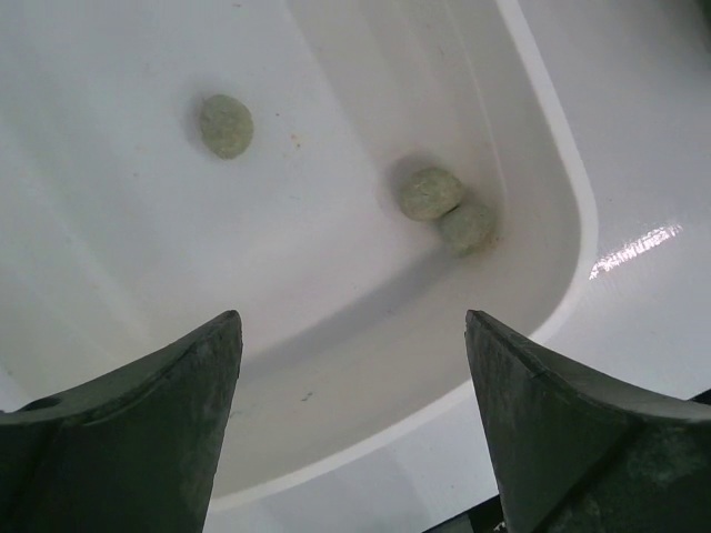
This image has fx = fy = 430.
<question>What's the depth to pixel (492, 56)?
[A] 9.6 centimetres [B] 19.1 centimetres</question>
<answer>[B] 19.1 centimetres</answer>
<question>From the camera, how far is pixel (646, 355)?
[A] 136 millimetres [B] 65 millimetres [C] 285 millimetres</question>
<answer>[C] 285 millimetres</answer>
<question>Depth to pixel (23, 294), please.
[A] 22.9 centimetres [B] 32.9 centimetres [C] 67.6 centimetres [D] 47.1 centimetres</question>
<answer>[A] 22.9 centimetres</answer>
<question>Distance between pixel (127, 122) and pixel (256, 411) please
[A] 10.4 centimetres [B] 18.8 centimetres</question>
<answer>[B] 18.8 centimetres</answer>
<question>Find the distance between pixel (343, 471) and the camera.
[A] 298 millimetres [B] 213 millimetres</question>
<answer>[A] 298 millimetres</answer>
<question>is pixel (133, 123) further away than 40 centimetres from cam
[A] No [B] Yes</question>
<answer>[A] No</answer>
